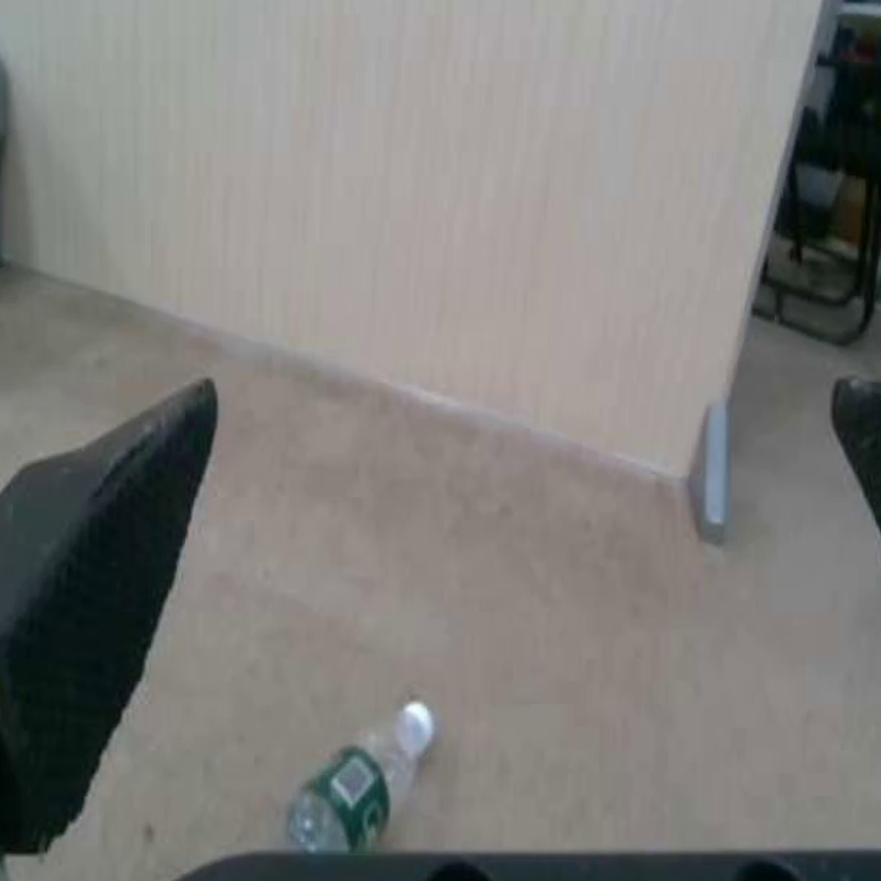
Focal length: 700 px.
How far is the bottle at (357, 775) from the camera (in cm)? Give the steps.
Physical size ≈ 6.7 cm
Edge pixels: (331, 759), (401, 804)
Size in the image = √((401 − 331)² + (804 − 759)²) = 83 px
Depth = focal length × physical size / size in the image = 700 × 6.7 / 83 = 56.5 cm
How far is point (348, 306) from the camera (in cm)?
117.1
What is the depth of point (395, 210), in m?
1.105
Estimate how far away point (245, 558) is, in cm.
78.4
